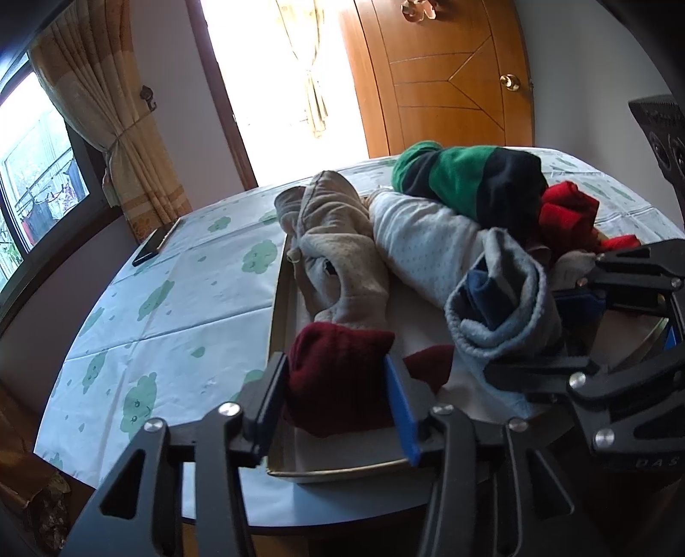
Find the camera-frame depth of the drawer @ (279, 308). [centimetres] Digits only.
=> 14.9
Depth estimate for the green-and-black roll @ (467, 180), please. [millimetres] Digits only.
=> 113
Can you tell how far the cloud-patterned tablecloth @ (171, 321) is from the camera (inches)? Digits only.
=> 7.6
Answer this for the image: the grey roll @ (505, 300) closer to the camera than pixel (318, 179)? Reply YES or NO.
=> YES.
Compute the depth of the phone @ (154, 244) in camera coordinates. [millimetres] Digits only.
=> 361
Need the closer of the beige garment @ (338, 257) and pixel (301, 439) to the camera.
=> pixel (301, 439)
